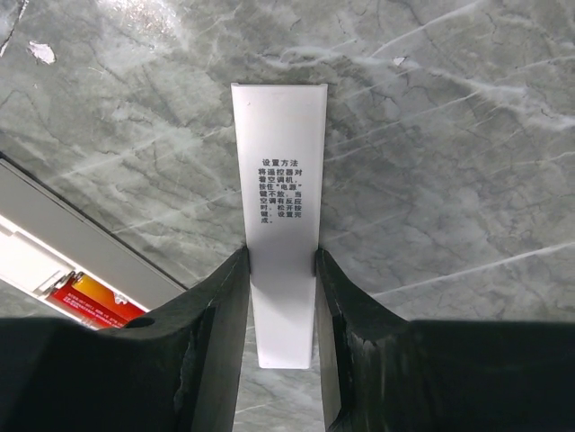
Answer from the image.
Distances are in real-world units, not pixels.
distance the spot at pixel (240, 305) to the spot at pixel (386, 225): 7 centimeters
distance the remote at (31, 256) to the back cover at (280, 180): 9 centimeters
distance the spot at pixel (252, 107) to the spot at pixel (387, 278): 10 centimeters
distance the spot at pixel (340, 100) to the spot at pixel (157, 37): 6 centimeters
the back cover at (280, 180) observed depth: 12 centimeters
